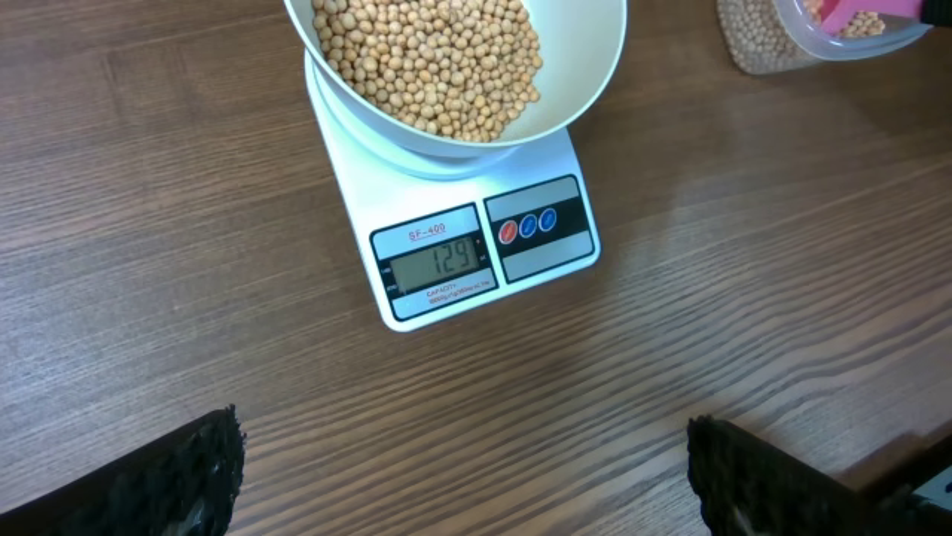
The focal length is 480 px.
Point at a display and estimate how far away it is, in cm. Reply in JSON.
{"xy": [441, 262], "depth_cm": 29.4}
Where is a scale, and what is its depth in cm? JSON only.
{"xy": [473, 225], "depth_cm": 29.7}
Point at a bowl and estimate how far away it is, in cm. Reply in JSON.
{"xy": [576, 24], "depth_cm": 27.4}
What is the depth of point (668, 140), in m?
0.369
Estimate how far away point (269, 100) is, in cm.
29.1
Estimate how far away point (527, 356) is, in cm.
31.9
